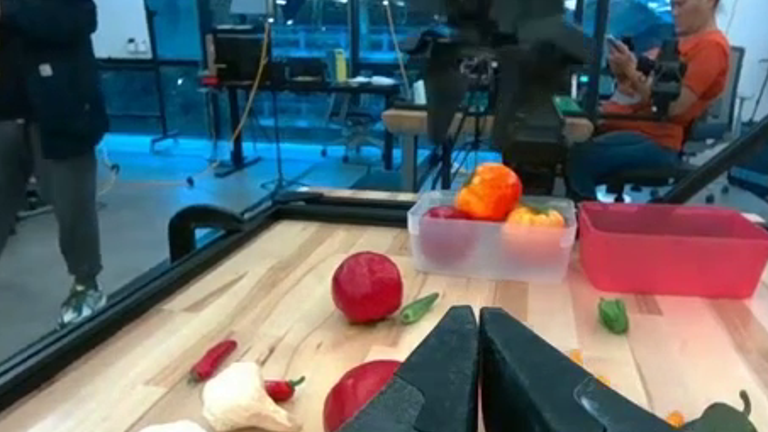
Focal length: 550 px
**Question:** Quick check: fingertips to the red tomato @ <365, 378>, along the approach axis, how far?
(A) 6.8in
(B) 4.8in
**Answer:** A

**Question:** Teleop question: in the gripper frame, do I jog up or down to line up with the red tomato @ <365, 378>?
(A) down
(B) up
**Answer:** A

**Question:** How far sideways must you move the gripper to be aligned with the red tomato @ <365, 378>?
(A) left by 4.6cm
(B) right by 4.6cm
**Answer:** A

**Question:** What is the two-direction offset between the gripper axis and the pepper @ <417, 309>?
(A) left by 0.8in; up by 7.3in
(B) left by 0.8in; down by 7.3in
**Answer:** B

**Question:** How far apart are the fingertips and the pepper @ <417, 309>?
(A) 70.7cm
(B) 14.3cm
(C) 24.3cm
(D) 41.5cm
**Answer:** D

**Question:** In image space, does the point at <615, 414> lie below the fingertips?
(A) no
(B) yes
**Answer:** B

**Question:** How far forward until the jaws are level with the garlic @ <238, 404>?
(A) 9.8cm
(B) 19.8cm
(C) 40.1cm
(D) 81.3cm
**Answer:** B

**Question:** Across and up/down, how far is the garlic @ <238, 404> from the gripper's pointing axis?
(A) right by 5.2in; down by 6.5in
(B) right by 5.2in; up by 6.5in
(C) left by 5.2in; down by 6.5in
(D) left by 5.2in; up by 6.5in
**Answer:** C

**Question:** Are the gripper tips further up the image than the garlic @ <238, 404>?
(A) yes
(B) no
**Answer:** A

